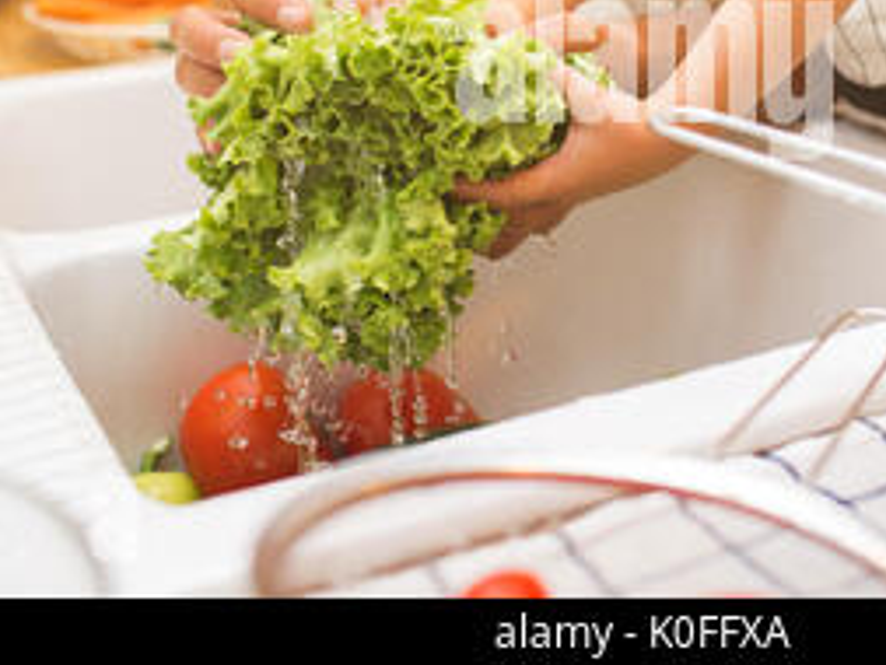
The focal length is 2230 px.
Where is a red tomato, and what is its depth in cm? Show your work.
Position in the image: (414, 411)
Edge pixels: (337, 425), (464, 400)
Size in pixels = sqrt((464 - 337)^2 + (425 - 400)^2) = 129 px
Physical size ≈ 6.7 cm
Distance from the camera = focal length * physical size / size in pixels = 2230 * 6.7 / 129 = 115.8 cm
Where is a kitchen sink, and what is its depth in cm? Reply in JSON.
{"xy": [520, 348], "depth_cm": 127.5}
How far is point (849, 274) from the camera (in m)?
1.217
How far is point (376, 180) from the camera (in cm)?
103.5
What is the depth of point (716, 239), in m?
1.290
